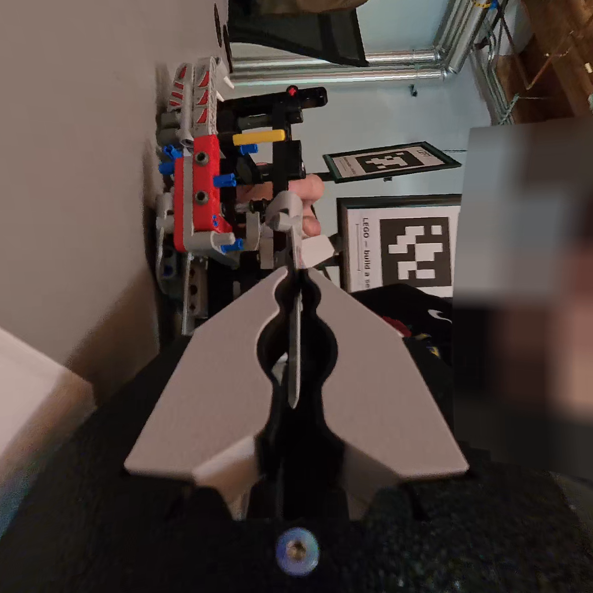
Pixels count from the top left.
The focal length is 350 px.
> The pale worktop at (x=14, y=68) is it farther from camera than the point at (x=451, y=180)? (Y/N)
N
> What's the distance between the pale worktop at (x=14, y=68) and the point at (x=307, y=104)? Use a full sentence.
The actual distance between the pale worktop at (x=14, y=68) and the point at (x=307, y=104) is close to 16.3 centimetres.
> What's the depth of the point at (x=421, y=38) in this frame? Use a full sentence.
In camera coordinates, the point at (x=421, y=38) has a depth of 371.1 centimetres.
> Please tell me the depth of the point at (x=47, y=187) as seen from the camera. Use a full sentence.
The camera sees the point at (x=47, y=187) at a depth of 8.9 centimetres.
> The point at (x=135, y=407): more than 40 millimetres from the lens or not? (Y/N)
Y
